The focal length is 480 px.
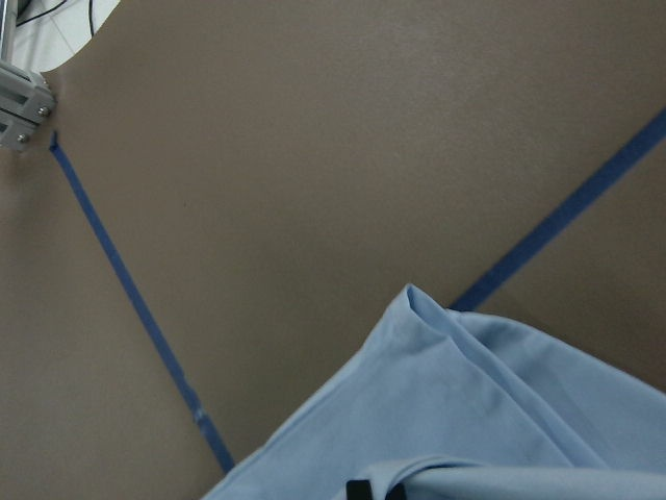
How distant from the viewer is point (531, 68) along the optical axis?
258 millimetres

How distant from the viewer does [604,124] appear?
0.237m

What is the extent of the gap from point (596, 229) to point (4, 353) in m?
0.456

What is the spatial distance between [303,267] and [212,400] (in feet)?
0.342

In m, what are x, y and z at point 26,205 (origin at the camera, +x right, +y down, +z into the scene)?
(-0.278, -0.039, 0.433)

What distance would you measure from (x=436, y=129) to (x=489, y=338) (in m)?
0.119

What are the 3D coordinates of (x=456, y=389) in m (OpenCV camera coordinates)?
(0.062, 0.071, 0.243)

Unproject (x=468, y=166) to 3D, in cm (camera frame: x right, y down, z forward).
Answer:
(7.3, -4.5, 26.3)

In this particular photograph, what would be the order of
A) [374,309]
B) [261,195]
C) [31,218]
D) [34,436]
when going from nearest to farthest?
[374,309]
[261,195]
[34,436]
[31,218]

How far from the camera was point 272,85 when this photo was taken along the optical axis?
33.4 centimetres

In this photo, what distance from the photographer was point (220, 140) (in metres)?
0.346

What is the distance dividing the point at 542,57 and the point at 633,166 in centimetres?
7.5

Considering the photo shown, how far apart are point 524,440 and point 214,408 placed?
7.24 inches

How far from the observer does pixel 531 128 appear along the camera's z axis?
252mm

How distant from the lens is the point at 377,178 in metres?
0.285

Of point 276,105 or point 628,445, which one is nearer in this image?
point 628,445

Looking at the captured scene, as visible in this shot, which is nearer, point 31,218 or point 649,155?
point 649,155

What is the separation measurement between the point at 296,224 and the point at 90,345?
19.4cm

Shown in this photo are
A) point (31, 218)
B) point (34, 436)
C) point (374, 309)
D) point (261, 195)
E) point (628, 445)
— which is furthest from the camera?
point (31, 218)

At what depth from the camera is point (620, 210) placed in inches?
8.93

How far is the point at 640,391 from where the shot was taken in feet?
0.689

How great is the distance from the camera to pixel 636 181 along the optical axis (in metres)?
0.226

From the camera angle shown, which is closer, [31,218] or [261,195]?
[261,195]
